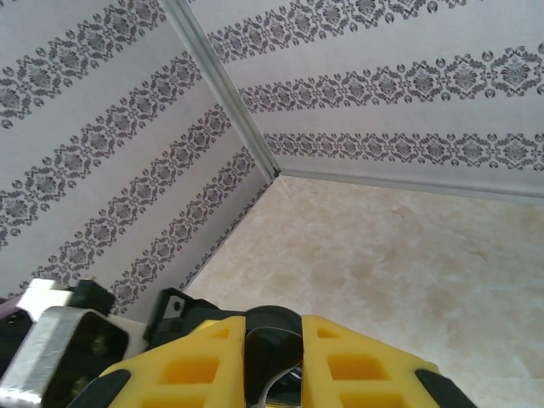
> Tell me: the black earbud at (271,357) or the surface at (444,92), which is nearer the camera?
the black earbud at (271,357)
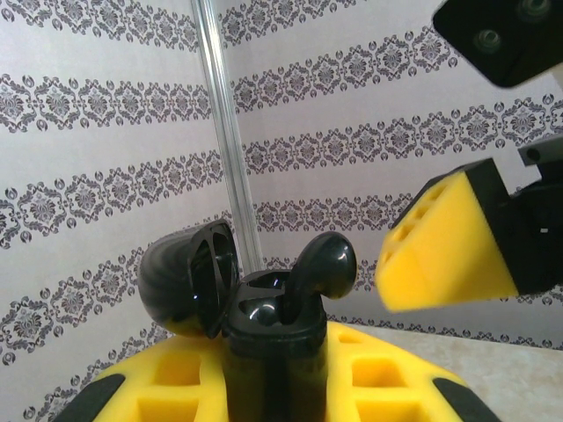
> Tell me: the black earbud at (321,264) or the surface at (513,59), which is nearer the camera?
the black earbud at (321,264)
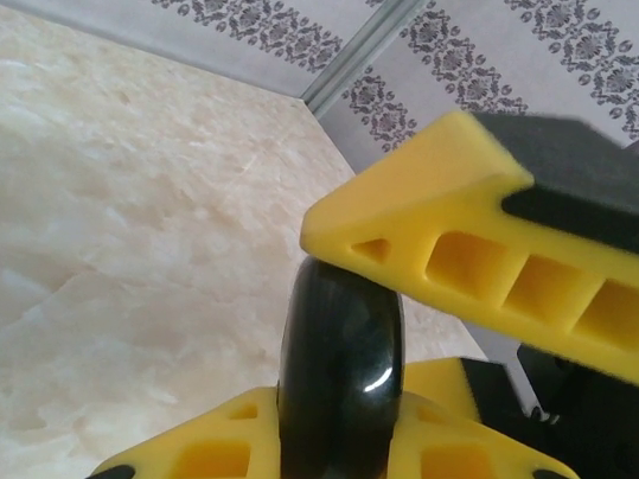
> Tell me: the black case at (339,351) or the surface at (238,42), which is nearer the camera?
the black case at (339,351)
